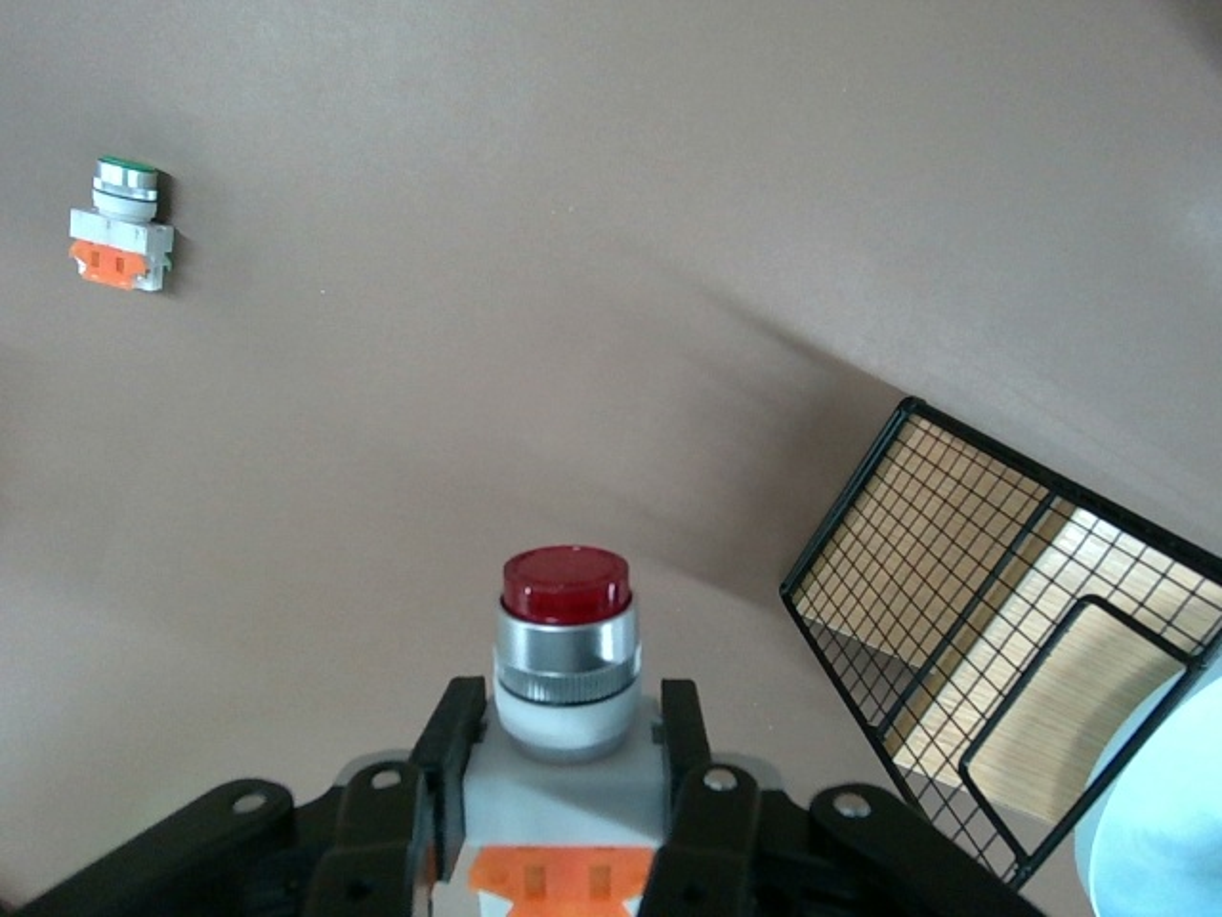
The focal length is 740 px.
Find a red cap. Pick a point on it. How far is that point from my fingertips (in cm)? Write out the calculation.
Where the fingertips would meet: at (570, 746), depth ~ 16.4 cm
Red cap: at (566, 583), depth ~ 13.3 cm
Ahead = object depth - fingertip depth = 13.3 - 16.4 = -3.1 cm
Right of the fingertips ~ 0.1 cm
Down from the fingertips ~ -4.1 cm
Total distance = sqrt(ahead**2 + right**2 + down**2) = sqrt((-3.1)**2 + 0.1**2 + (-4.1)**2) = 5.1 cm
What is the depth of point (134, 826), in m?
0.535
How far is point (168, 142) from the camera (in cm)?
38.7
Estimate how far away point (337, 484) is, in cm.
45.8
